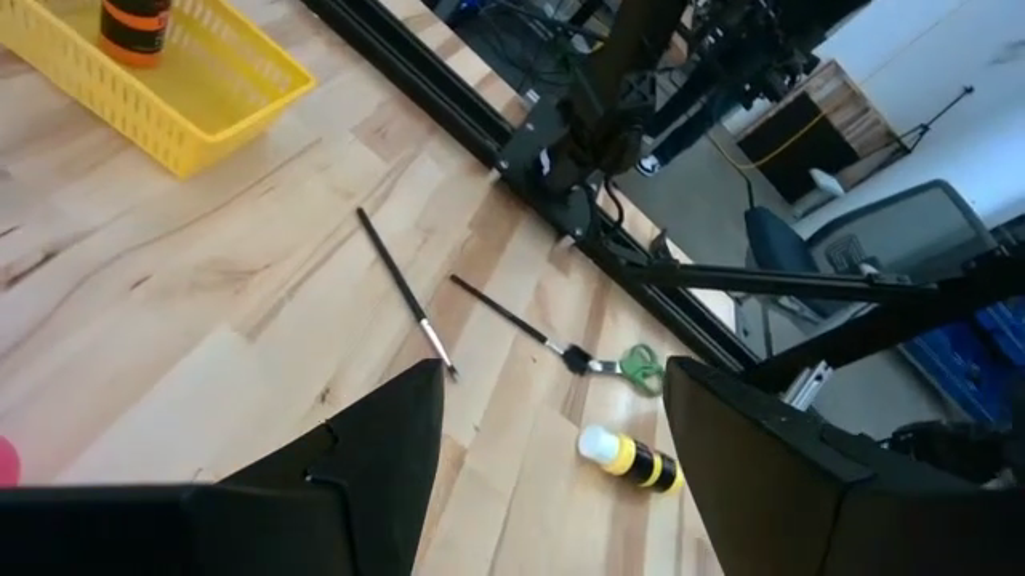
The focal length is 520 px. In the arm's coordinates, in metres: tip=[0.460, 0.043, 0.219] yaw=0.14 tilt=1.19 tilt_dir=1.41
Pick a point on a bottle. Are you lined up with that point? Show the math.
Bottle: pixel (136, 23)
Where the gripper would land if lowered straight down: below the picture
Error right in the picture ≈ -0.183 m
Error up in the picture ≈ 0.282 m
Picture right, in the arm's axes = (cos(yaw), sin(yaw)) = (cos(0.14), sin(0.14)) = (0.990, 0.140)
Picture up, in the arm's axes = (-sin(yaw), cos(yaw)) = (-0.140, 0.990)
Move = error right * picture right + error up * picture up = -0.183 * (0.990, 0.140) + 0.282 * (-0.140, 0.990) = (-0.221, 0.254) m
New position = tip + move = (0.460, 0.043) + (-0.221, 0.254) = (0.239, 0.297) m
Length of the move = sqrt((-0.221)^2 + 0.254^2) = 0.337 m
Lined up (within 0.02 m)? 0.337 >= 0.02, so no
